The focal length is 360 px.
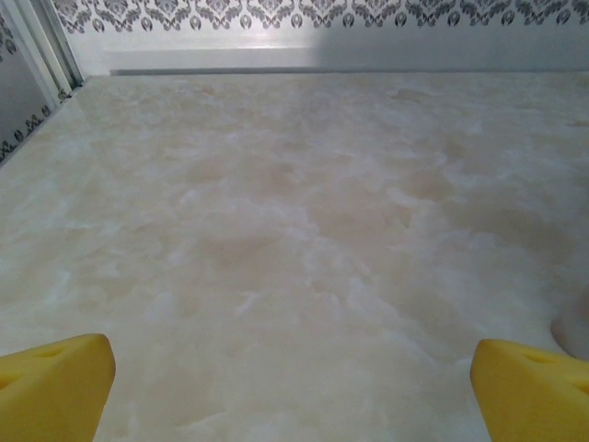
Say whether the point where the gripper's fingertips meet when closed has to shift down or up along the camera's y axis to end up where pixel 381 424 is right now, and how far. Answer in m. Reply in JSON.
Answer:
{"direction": "down", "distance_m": 0.054}

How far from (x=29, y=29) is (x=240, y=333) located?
45.3cm

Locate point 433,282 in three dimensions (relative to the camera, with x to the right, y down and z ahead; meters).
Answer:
(0.084, 0.034, 0.210)

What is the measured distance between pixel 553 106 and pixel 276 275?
327mm

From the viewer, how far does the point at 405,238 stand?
235 millimetres

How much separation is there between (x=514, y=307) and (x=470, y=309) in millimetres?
24

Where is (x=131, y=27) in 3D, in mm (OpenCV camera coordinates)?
(-190, -237, 432)

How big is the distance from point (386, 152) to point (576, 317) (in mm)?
177

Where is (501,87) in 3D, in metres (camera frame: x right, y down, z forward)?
(0.224, -0.144, 0.377)

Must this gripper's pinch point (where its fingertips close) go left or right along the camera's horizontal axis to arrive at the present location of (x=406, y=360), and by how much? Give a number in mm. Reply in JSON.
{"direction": "right", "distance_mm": 57}

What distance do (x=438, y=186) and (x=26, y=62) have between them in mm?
482

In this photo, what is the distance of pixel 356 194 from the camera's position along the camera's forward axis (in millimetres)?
266

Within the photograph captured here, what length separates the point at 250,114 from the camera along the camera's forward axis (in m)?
0.354

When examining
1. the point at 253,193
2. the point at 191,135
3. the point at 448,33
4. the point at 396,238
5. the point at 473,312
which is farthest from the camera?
the point at 448,33

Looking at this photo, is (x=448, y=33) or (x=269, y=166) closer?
(x=269, y=166)

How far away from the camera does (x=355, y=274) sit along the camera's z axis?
0.708 ft

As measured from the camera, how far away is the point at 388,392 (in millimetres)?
168

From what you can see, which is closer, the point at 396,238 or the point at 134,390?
the point at 134,390

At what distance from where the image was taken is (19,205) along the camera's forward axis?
272 mm

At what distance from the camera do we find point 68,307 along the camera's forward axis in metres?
0.207

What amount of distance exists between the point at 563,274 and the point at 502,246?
0.035 meters

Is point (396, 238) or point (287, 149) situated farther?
point (287, 149)

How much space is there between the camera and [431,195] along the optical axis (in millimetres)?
263

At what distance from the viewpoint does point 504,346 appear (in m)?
0.084

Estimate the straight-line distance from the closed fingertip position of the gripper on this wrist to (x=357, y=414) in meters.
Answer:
0.090

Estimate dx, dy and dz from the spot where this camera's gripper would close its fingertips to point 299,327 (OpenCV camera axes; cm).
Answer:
(0.5, 2.1, 9.9)

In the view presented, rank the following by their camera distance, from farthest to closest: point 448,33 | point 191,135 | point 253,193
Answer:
point 448,33 → point 191,135 → point 253,193
